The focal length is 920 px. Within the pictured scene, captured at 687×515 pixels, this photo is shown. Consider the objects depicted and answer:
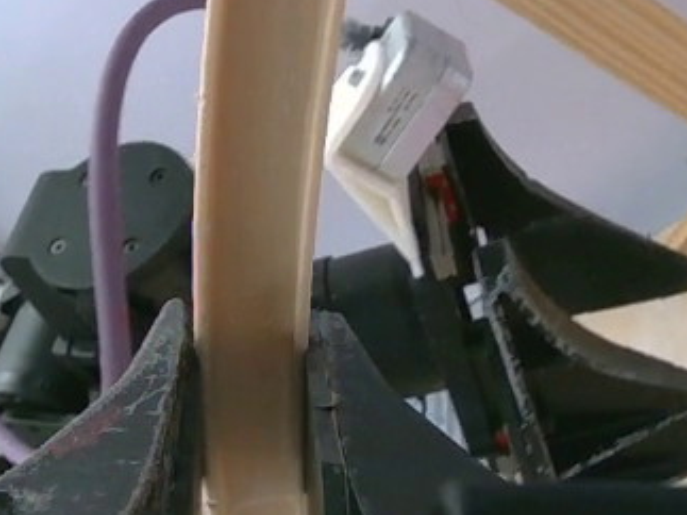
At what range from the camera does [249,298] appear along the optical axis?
0.116 m

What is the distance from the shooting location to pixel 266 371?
0.120 m

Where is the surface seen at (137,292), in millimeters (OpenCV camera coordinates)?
(-62, 10, 273)

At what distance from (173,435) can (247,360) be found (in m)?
0.029

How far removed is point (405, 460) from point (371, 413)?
0.041 feet

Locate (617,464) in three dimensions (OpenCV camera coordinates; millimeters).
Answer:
(86, 65, 301)

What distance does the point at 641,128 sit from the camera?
701 millimetres

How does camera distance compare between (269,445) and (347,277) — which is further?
(347,277)

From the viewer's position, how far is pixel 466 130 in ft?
1.164

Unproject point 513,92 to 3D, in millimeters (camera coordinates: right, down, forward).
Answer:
(125, -123, 685)

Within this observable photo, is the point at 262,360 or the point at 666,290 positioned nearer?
the point at 262,360

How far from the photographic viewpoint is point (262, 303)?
116mm

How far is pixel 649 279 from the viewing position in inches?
15.11

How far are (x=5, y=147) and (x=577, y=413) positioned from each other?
0.622m

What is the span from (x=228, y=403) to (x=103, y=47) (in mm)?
619

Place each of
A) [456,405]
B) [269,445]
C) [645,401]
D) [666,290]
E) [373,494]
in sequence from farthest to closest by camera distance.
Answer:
1. [666,290]
2. [456,405]
3. [645,401]
4. [269,445]
5. [373,494]

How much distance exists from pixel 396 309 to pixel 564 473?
0.242ft

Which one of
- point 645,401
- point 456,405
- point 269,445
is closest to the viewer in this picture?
point 269,445

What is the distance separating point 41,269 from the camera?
0.923ft

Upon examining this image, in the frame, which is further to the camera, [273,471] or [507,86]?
[507,86]

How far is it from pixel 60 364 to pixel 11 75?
442mm

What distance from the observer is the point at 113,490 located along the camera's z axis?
0.252 ft

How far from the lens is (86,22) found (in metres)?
0.672
